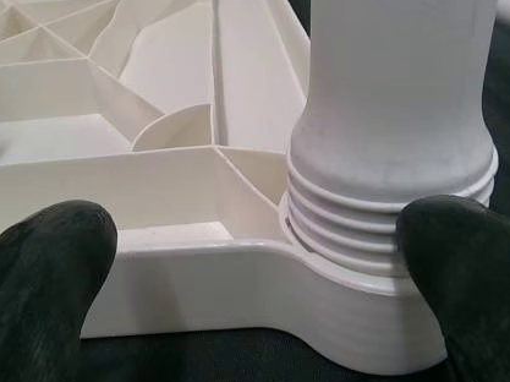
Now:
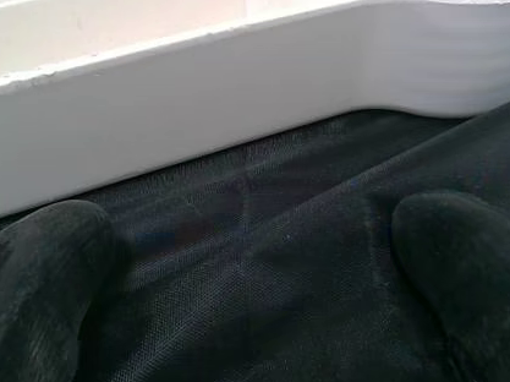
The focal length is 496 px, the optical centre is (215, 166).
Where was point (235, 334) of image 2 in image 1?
out of view
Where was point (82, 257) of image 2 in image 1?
on the gripper
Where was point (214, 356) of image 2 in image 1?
out of view
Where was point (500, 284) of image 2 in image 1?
on the gripper
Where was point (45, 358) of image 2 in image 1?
on the gripper
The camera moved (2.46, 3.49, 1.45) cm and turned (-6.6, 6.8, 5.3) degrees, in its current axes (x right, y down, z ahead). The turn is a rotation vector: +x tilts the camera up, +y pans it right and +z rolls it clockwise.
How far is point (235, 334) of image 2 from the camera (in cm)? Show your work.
In image 1: out of view, so can't triangulate
Depth ≈ 8.7 cm
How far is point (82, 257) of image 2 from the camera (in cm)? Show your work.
In image 1: it moves with the camera, so can't triangulate
Depth ≈ 8.1 cm
